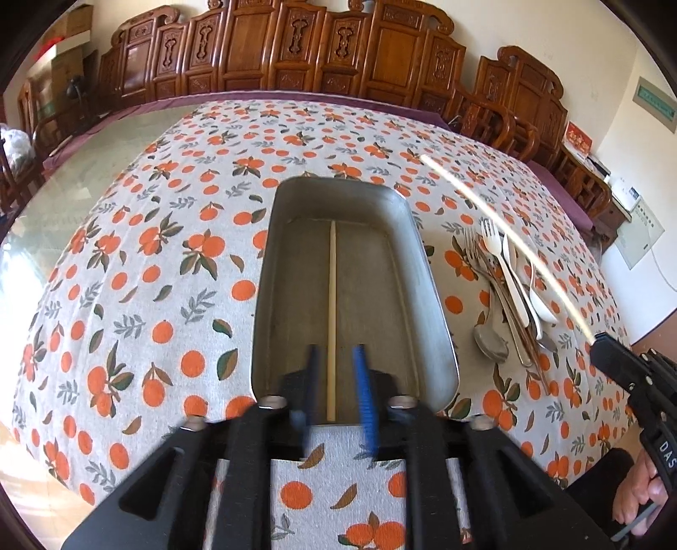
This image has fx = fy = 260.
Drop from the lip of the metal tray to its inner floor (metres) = 0.05
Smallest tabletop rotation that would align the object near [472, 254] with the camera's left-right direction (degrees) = 83
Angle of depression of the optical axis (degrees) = 52
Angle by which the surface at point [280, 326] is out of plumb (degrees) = 85
